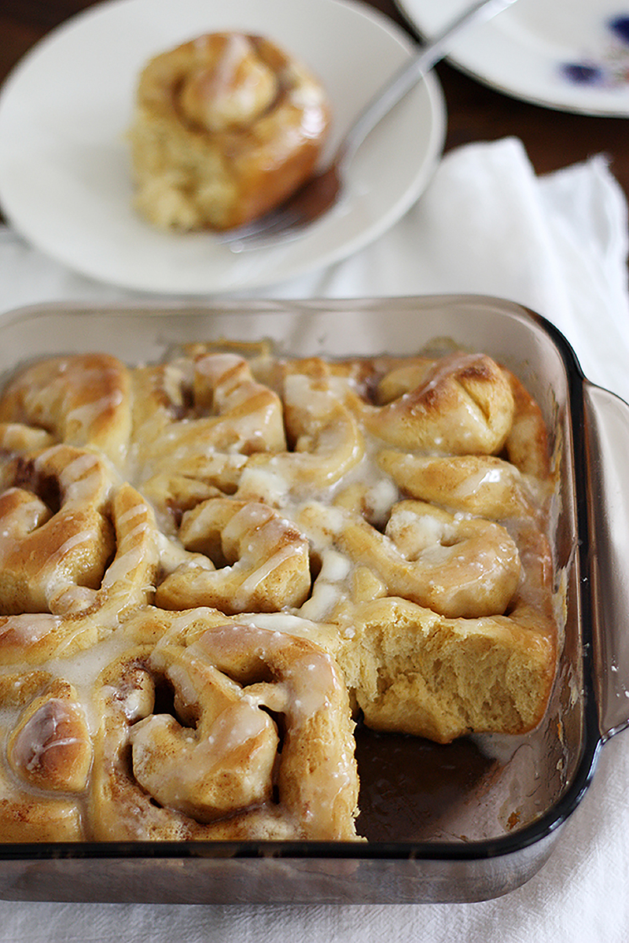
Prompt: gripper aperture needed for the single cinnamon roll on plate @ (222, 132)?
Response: The single cinnamon roll on plate @ (222, 132) has a width of 0.077 metres.

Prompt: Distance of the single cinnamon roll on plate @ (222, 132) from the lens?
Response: Along the camera's viewing axis, the single cinnamon roll on plate @ (222, 132) is 0.575 metres out.

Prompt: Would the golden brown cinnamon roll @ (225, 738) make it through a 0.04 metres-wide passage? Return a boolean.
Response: false

